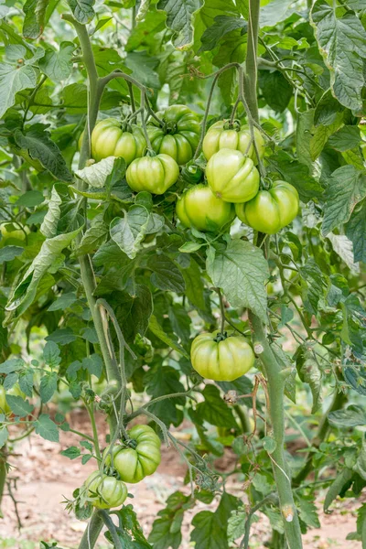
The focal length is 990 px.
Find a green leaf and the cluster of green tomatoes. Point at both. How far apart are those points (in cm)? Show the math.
Green leaf: pixel (38, 272), depth ≈ 133.5 cm
Cluster of green tomatoes: pixel (218, 171), depth ≈ 125.7 cm
Difference across the image ≈ 27.0 cm
Depth difference = 133.5 − 125.7 = 7.8 cm
Straight-line distance = √(difference across the image² + depth difference²) = √(27.0² + 7.8²) = 28.1 cm
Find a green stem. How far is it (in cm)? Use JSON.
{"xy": [278, 435], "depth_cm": 139.9}
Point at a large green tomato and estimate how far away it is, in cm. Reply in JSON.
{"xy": [232, 140], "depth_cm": 130.2}
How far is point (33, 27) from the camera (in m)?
1.45
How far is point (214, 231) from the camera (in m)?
1.33
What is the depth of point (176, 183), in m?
1.42
